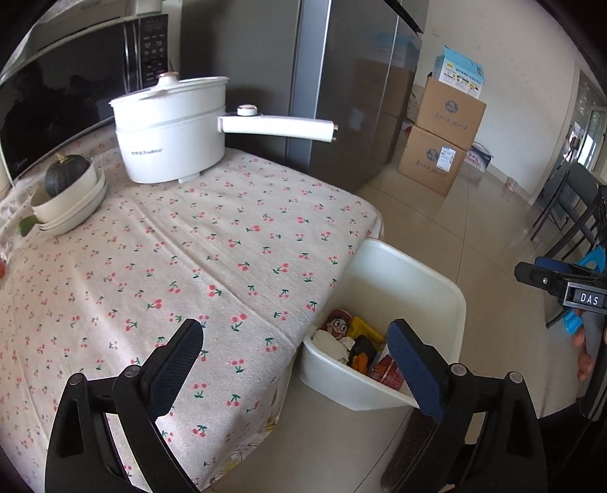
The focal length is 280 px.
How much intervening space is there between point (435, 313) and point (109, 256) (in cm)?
53.1

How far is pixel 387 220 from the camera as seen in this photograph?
85.8 cm

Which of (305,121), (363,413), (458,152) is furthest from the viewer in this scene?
(458,152)

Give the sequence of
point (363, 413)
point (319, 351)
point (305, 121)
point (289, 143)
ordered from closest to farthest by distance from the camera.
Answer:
point (319, 351)
point (305, 121)
point (363, 413)
point (289, 143)

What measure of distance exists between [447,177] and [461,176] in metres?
0.664

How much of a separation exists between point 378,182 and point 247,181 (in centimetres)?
85.2

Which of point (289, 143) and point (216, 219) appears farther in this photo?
point (289, 143)

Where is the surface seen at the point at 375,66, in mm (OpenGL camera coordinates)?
(232, 558, -486)

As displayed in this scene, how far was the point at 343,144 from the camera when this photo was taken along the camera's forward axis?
0.600 meters

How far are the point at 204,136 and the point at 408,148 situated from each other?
43.74 inches

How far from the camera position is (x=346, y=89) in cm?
45.1

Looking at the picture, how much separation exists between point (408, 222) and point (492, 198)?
121.7 cm

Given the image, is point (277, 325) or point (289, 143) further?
point (289, 143)

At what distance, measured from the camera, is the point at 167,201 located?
32.7 cm

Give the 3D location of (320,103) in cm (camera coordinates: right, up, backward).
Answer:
(5.1, 32.3, -41.5)

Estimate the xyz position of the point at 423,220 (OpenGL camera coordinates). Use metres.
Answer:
(0.549, 0.156, -0.897)

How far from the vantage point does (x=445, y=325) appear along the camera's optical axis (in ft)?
1.079

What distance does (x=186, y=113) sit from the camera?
11.19 inches

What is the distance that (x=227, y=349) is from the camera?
18.3 cm

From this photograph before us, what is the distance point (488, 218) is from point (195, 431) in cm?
160.1

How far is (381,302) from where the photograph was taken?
0.442 m

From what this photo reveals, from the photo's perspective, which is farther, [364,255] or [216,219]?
[364,255]

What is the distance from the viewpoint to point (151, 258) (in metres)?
0.244
